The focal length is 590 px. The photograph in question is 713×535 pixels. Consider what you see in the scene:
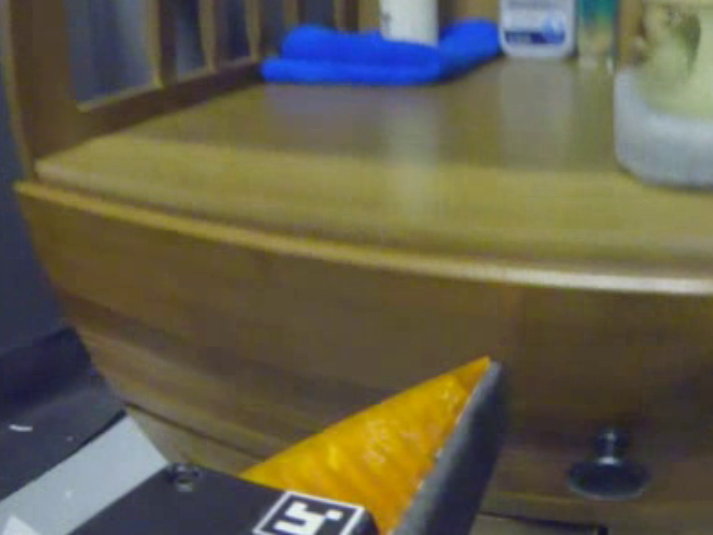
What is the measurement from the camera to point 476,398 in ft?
0.445

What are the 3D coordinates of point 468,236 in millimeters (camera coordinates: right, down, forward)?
(31, -10, 156)

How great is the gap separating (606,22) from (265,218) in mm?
344

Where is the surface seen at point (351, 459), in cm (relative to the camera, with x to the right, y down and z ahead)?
(-0.5, 4.5, 11.5)

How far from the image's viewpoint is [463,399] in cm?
13.7

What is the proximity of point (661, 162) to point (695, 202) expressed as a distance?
1.9 cm

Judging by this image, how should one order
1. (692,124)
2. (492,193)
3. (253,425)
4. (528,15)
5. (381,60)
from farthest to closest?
(528,15) → (381,60) → (253,425) → (492,193) → (692,124)

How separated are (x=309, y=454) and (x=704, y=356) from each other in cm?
10.0

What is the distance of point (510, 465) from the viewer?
0.592 ft

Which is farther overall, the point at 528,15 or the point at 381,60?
the point at 528,15

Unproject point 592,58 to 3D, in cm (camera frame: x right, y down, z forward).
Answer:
(17.3, -18.2, 38.9)

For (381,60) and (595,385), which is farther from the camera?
(381,60)

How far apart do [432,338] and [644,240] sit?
6.6 cm

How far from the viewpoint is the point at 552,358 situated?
0.148 m

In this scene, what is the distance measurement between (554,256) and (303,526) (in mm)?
99

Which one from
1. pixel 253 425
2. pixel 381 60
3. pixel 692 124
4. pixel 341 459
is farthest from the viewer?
pixel 381 60

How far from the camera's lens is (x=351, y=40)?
1.207 ft

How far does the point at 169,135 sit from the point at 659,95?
234 mm

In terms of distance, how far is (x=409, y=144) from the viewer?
0.766 feet

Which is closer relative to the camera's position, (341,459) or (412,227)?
(341,459)

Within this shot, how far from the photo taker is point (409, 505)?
98 mm

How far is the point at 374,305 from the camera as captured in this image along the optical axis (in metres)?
0.165

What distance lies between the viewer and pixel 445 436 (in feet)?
0.398
